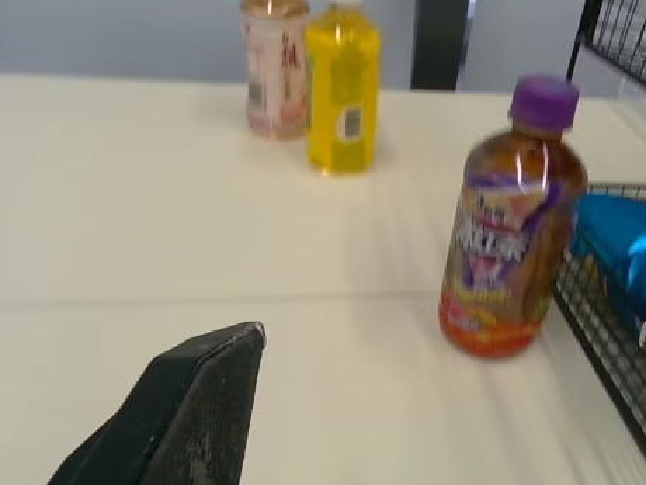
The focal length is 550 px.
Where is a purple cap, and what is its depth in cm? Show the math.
Location: (544, 101)
Opposite edges: (514, 95), (575, 109)
Size in the image = √((575 - 514)² + (109 - 95)²) = 63 px
Real size ≈ 2.8 cm
Depth = focal length · real size / size in the image = 550 · 2.8 / 63 = 24.4 cm
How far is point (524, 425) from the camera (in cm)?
29.1
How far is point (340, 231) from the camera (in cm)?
41.9
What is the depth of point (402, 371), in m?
0.311
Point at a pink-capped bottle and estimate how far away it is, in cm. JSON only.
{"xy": [273, 10], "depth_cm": 46.1}
